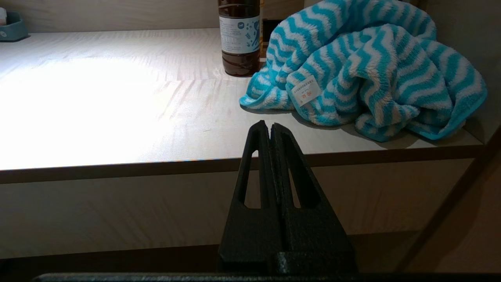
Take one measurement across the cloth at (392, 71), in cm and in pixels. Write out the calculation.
Actual span: about 25.0 cm
Opposite edges: (270, 41), (486, 95)
Span in pixels = sqrt((486 - 270)^2 + (95 - 41)^2) = 223 px
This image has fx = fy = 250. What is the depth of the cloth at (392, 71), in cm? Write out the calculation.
Distance from the camera = focal length * actual span / span in pixels = 250 * 25.0 / 223 = 28.0 cm
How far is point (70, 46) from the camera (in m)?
0.579
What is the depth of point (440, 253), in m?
0.385
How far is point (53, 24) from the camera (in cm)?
65.5
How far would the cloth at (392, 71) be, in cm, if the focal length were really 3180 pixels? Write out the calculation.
Distance from the camera = focal length * actual span / span in pixels = 3180 * 25.0 / 223 = 356.5 cm
